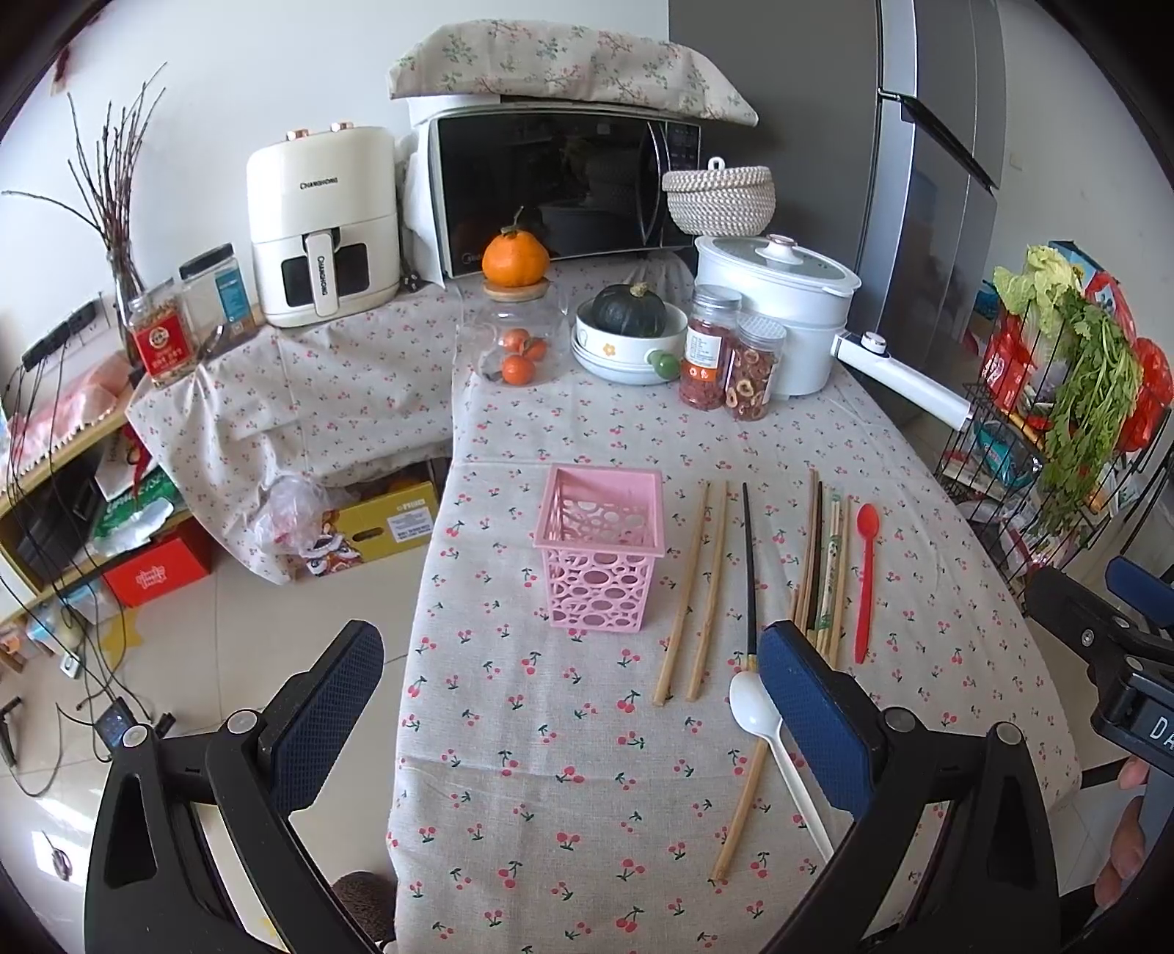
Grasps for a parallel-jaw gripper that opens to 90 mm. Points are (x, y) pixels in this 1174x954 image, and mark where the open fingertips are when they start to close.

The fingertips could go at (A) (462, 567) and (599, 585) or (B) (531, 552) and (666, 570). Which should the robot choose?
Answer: B

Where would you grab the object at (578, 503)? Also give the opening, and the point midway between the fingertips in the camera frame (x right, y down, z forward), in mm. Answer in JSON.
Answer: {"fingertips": [[531, 551], [667, 566]], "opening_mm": 90, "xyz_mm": [16, 42, 292]}

